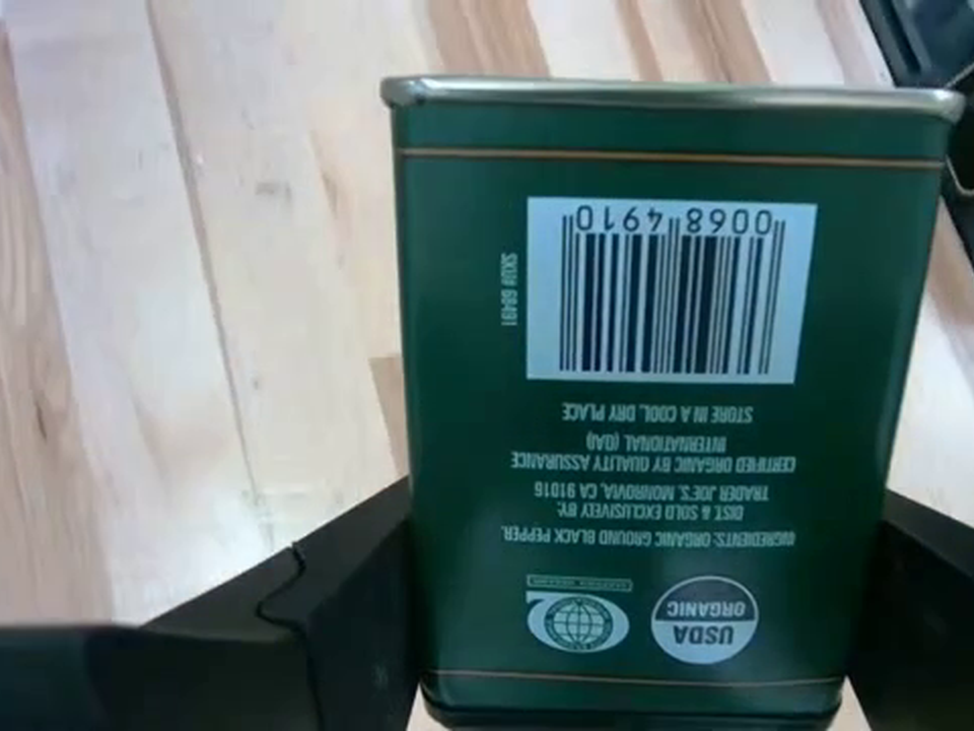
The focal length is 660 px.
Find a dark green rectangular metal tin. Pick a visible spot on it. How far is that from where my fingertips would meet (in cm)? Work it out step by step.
Where the fingertips would meet: pixel (631, 486), depth ~ 11.0 cm
Dark green rectangular metal tin: pixel (506, 141), depth ~ 6.2 cm
Forward = object depth - fingertip depth = 6.2 - 11.0 = -4.8 cm
Right of the fingertips ~ -1.6 cm
Down from the fingertips ~ -4.1 cm
Total distance = sqrt(forward**2 + right**2 + down**2) = sqrt((-4.8)**2 + (-1.6)**2 + (-4.1)**2) = 6.5 cm
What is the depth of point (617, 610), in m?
0.079
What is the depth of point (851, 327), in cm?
6.8
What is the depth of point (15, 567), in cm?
18.6
